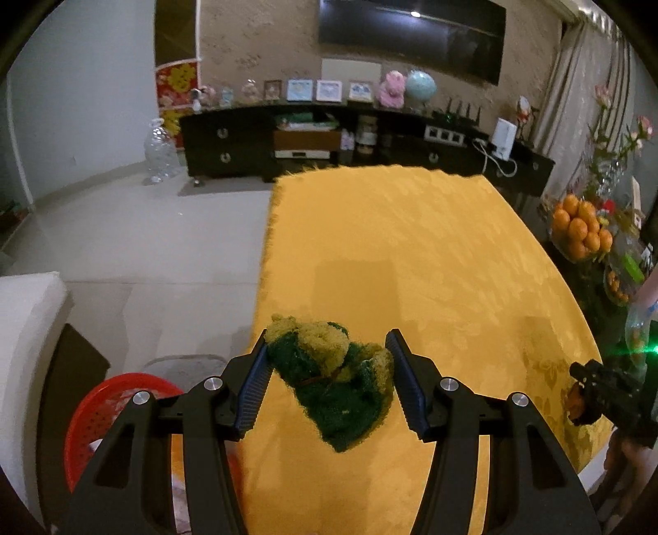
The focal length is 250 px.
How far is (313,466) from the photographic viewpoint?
0.529 ft

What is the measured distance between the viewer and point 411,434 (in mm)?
182

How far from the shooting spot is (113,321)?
25.34 inches

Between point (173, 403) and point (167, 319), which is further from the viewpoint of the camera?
point (167, 319)

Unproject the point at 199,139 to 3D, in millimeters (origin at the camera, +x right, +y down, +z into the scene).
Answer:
(-674, -701, 1064)

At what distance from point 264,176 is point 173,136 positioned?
861 millimetres

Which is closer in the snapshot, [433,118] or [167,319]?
[167,319]

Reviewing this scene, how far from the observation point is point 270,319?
10.24 inches

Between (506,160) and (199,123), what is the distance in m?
1.732

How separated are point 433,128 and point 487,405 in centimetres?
139.3

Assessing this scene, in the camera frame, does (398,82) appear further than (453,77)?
No

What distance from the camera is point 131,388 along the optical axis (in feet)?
0.613

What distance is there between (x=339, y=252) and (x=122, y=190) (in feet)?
6.174

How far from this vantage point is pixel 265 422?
0.606 feet

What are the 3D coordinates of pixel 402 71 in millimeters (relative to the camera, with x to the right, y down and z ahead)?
(469, -1296, 1197)

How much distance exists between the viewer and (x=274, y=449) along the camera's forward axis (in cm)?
16.9

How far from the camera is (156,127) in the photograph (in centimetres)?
116.7
